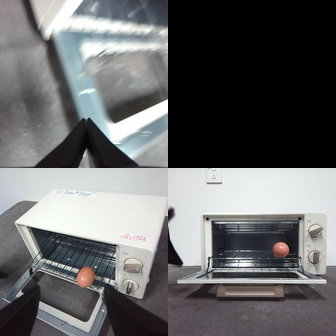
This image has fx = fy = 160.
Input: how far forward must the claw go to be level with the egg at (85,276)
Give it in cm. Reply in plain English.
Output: Roughly 25.3cm ahead of the tips.
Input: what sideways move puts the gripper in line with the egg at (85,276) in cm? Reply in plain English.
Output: For the egg at (85,276): 3.5cm to the right.
